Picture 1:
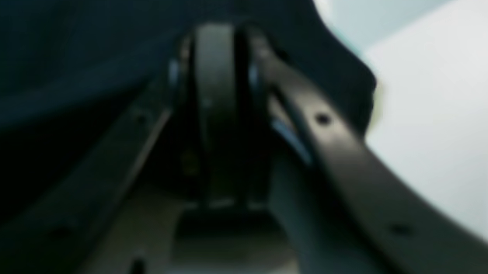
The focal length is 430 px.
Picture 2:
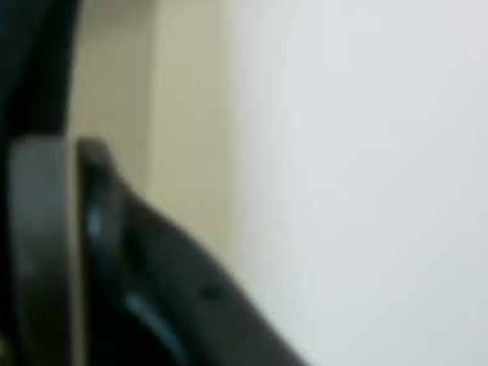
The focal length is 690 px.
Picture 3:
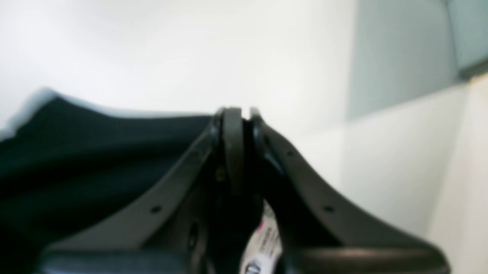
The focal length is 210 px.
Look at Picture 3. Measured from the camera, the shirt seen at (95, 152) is 16 centimeters away.
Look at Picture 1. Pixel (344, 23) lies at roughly 30 centimeters from the camera.
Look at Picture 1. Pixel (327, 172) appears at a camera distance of 7 centimeters.
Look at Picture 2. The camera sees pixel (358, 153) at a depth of 13 centimeters.
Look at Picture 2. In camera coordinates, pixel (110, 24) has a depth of 13 centimeters.
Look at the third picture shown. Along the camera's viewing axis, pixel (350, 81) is 21 centimeters out.
